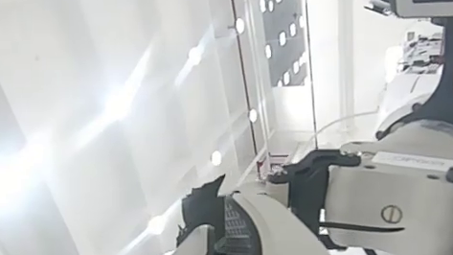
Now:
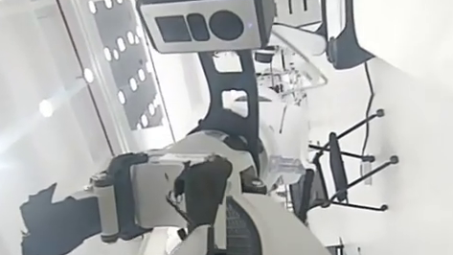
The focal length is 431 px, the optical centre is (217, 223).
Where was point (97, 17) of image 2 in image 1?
out of view
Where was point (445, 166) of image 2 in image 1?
out of view
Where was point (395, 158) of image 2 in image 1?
out of view
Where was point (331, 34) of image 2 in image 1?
out of view
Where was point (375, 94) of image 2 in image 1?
out of view
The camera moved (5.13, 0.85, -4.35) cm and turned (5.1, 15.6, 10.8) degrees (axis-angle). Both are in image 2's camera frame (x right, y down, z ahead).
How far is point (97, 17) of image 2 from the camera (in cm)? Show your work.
Match in image 1: out of view, so can't triangulate
Depth by eye: about 664.5 cm
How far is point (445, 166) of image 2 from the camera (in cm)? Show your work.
Match in image 1: out of view, so can't triangulate
Depth by eye: about 216.3 cm
